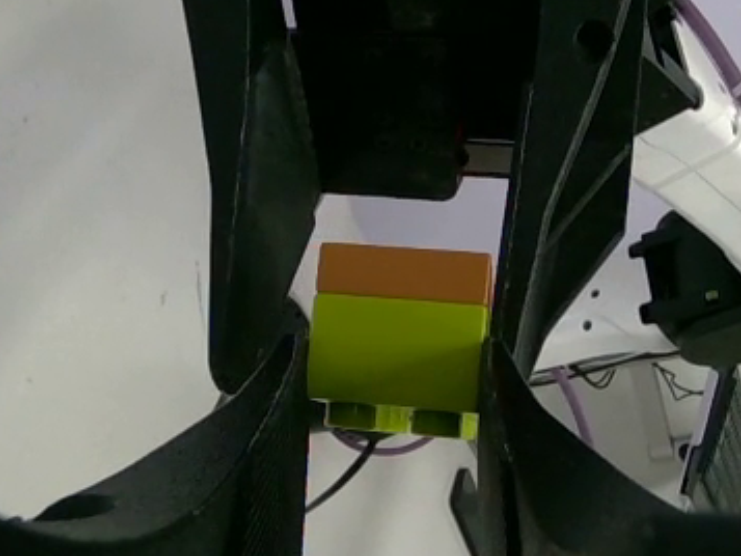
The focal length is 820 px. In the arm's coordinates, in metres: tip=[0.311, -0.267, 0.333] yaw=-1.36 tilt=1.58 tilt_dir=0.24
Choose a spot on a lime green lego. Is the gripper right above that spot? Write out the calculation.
Lime green lego: at (399, 353)
Spot straight below the gripper: (398, 350)
Error right in the picture ≈ -0.007 m
Error up in the picture ≈ -0.007 m
Picture right, in the arm's axes = (cos(yaw), sin(yaw)) = (cos(-1.36), sin(-1.36)) = (0.209, -0.978)
Picture up, in the arm's axes = (-sin(yaw), cos(yaw)) = (0.978, 0.209)
Move = error right × picture right + error up × picture up = -0.007 × (0.209, -0.978) + (-0.007) × (0.978, 0.209) = (-0.008, 0.005) m
Goal = tip + move = (0.311, -0.267) + (-0.008, 0.005) = (0.303, -0.262) m
Length of the move = √((-0.008)² + 0.005²) = 0.009 m
Lined up (within 0.02 m)? 0.009 < 0.02, so yes
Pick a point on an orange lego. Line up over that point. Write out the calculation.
Orange lego: at (403, 270)
Spot straight below the gripper: (398, 350)
Error right in the picture ≈ -0.012 m
Error up in the picture ≈ 0.007 m
Picture right, in the arm's axes = (cos(yaw), sin(yaw)) = (cos(-1.36), sin(-1.36)) = (0.209, -0.978)
Picture up, in the arm's axes = (-sin(yaw), cos(yaw)) = (0.978, 0.209)
Move = error right × picture right + error up × picture up = -0.012 × (0.209, -0.978) + 0.007 × (0.978, 0.209) = (0.004, 0.013) m
Goal = tip + move = (0.311, -0.267) + (0.004, 0.013) = (0.315, -0.254) m
Length of the move = √(0.004² + 0.013²) = 0.014 m
Lined up to begin with (within 0.02 m)? 0.014 < 0.02, so yes
